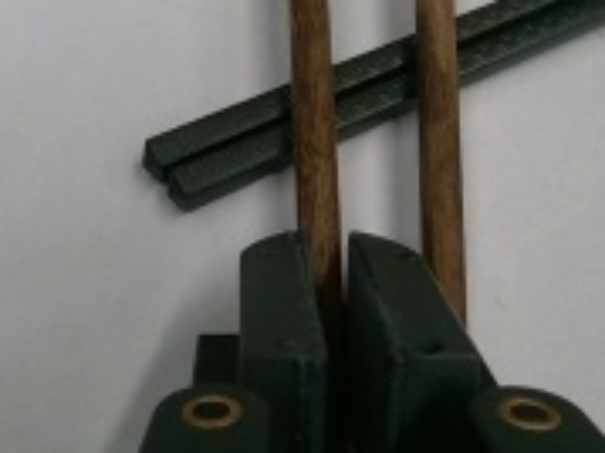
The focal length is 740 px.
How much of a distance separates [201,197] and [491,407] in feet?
0.206

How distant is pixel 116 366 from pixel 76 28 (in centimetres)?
6.5

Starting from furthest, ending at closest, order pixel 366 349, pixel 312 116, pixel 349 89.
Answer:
pixel 349 89 > pixel 312 116 > pixel 366 349

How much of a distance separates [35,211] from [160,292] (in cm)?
2.5

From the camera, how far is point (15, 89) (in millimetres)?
128

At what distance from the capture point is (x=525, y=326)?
0.118m

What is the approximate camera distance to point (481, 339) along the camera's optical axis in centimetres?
11.6

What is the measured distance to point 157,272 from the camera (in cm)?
11.5

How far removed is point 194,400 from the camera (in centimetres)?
7.0

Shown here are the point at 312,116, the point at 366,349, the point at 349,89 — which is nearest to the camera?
the point at 366,349

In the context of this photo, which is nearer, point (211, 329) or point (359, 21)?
point (211, 329)

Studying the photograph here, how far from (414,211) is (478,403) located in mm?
57

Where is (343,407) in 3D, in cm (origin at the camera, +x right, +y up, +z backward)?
(0.5, -2.3, -9.2)

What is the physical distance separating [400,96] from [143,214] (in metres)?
0.049

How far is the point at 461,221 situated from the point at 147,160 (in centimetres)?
5.1

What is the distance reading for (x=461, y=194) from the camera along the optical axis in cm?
11.5

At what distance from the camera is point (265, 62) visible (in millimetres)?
136

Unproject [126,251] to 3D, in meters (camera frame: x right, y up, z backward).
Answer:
(-0.028, -0.004, -0.116)

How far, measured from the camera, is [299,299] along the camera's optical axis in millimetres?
84

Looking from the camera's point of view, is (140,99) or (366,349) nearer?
(366,349)

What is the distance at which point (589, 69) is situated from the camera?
14.2 cm

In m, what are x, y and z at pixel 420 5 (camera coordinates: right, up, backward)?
(0.021, 0.039, -0.132)
